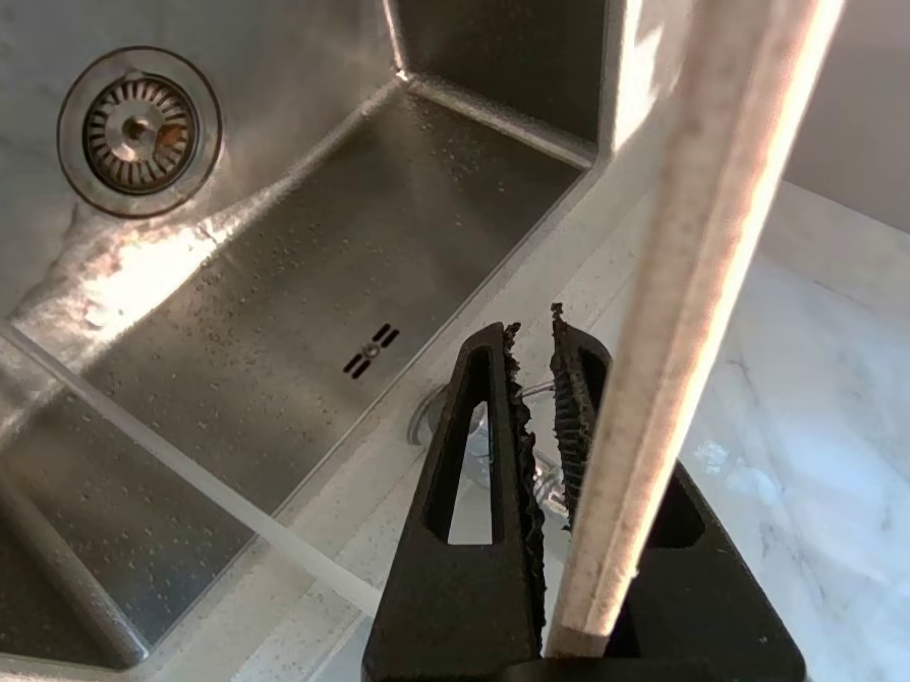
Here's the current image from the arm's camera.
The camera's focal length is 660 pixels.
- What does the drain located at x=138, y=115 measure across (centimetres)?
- I'd estimate 11.0 cm.
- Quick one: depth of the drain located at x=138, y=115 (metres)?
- The depth is 0.435 m.
